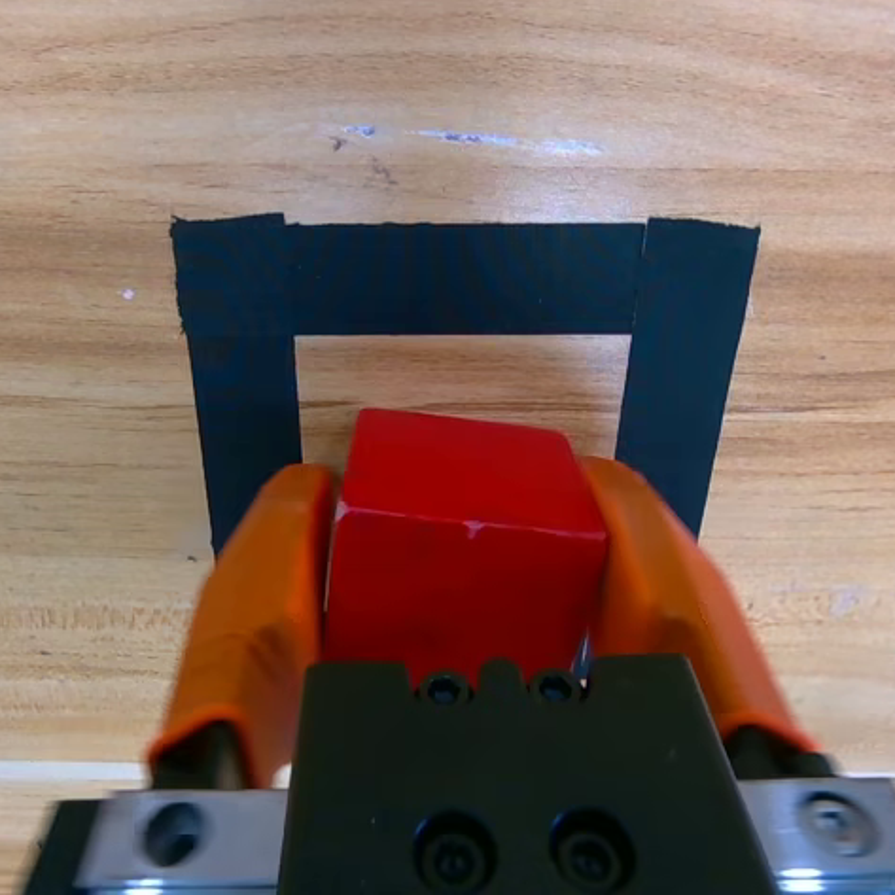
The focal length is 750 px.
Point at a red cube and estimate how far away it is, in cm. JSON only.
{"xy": [470, 536], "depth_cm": 10.7}
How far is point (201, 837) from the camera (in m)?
0.073
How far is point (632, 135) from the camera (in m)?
0.123
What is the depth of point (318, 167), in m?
0.126
